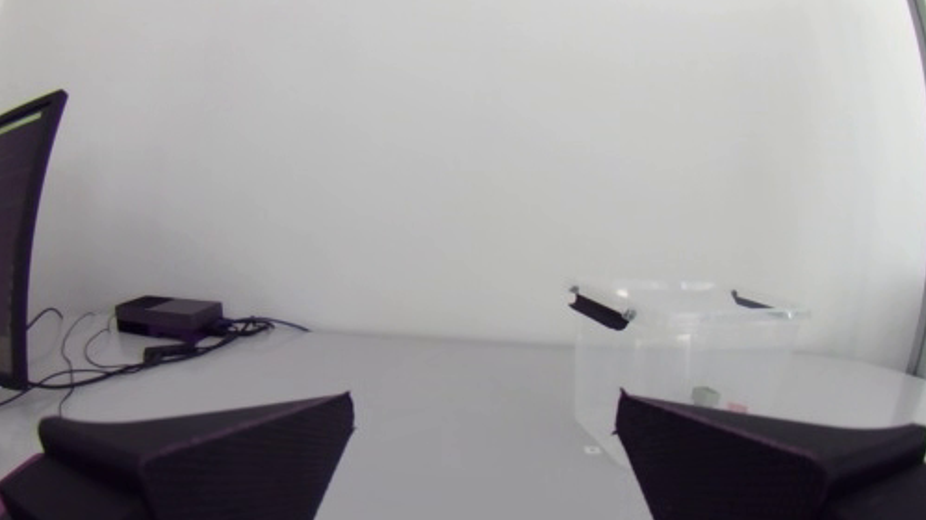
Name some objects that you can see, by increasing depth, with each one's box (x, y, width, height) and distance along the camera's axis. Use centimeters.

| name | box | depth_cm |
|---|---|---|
| clear plastic box | [572, 280, 237, 186] | 36.8 |
| black cable | [32, 318, 241, 72] | 74.0 |

